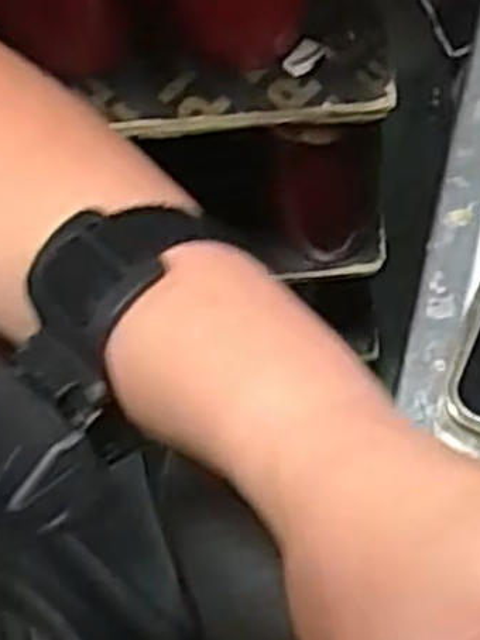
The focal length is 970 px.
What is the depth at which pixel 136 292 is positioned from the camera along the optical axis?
10.68 inches

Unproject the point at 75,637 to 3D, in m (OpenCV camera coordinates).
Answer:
(-0.068, 0.131, 0.396)

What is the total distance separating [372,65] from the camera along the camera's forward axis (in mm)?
586

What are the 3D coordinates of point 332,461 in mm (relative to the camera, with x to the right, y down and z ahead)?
(21, 33, 219)

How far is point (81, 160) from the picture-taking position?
30.5 cm

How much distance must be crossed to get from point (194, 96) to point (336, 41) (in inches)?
3.54

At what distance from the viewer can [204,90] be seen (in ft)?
1.94

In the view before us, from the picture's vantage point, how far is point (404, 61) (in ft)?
3.71

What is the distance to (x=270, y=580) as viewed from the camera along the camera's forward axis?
47.9cm

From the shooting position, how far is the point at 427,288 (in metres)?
0.38

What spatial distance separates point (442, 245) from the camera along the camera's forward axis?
0.39 m

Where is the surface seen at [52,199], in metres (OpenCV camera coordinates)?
(-0.053, -0.034, 0.295)

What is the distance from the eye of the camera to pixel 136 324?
0.27m
